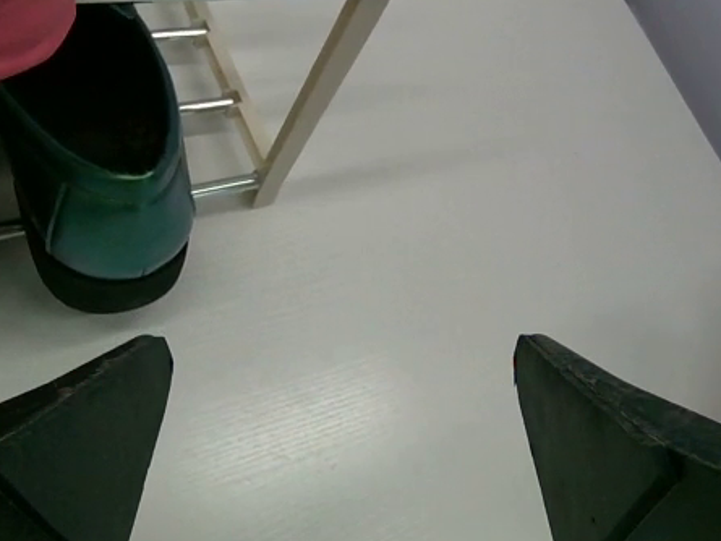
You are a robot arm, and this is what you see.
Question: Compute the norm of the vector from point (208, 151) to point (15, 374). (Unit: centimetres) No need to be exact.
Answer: Approximately 18 cm

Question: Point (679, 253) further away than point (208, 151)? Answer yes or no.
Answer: Yes

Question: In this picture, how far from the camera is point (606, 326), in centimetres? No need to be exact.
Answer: Approximately 50 cm

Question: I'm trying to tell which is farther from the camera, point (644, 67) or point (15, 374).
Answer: Point (644, 67)

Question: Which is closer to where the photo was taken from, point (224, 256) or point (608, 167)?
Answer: Point (224, 256)

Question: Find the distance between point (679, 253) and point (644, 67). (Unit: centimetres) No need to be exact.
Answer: Approximately 23 cm

